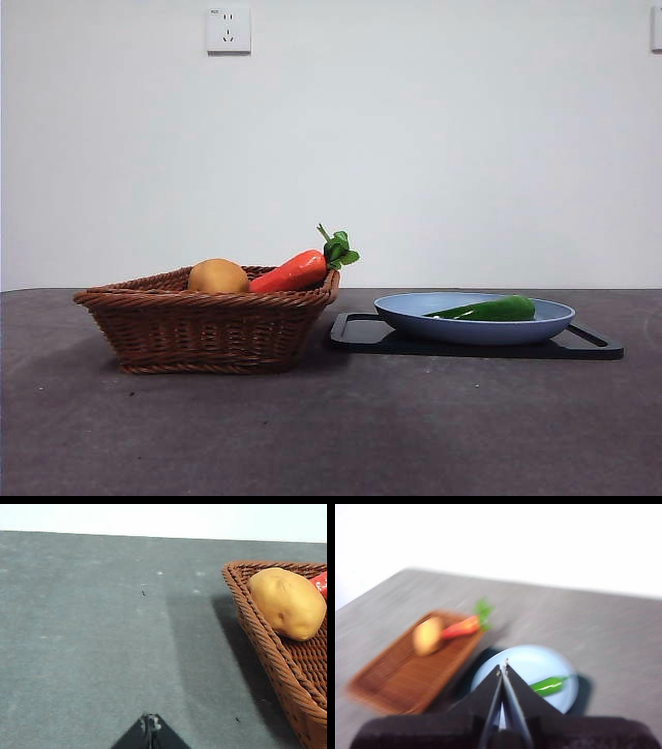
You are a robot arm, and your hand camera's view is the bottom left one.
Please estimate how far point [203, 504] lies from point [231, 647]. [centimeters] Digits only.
41.9
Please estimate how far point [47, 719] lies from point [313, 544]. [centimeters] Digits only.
66.2
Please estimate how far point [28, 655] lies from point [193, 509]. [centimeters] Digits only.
49.3
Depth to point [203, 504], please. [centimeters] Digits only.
72.9
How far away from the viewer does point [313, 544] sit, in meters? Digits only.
0.760
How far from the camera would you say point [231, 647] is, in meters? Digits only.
0.399
